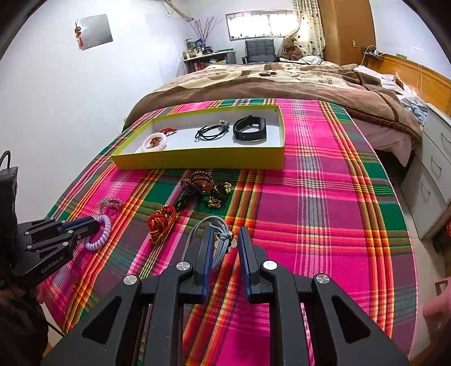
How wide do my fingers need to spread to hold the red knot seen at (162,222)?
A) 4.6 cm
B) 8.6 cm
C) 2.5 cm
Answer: C)
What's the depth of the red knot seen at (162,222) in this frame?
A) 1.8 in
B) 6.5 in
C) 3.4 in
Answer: B)
